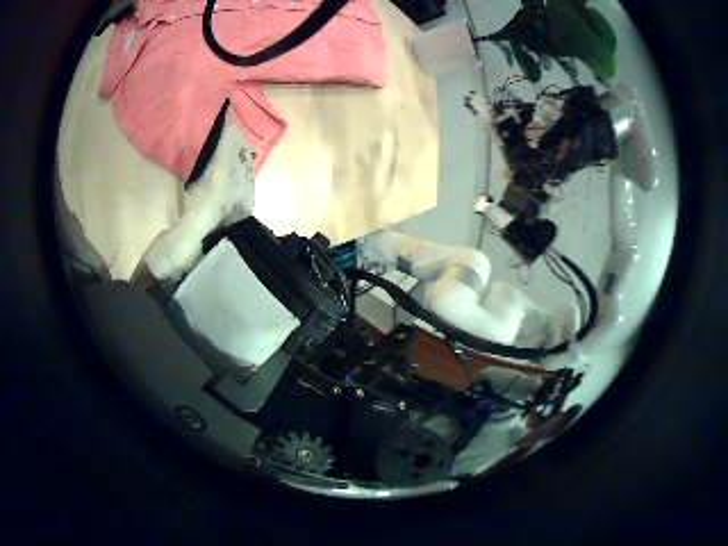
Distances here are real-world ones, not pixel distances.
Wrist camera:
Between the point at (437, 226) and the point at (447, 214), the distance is 116 mm.
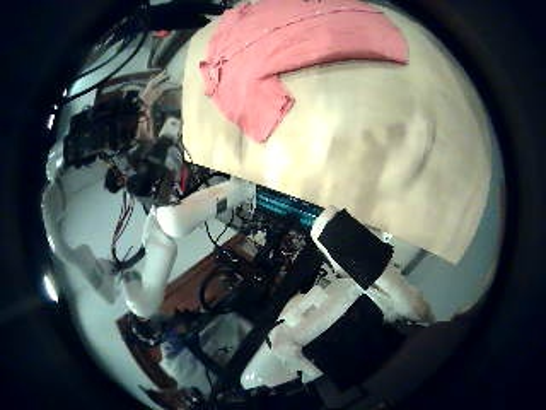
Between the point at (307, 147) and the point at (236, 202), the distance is 298 mm.
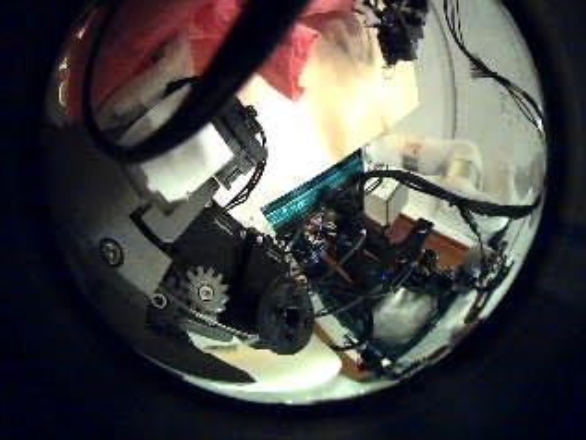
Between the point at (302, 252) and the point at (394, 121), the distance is 589 mm.
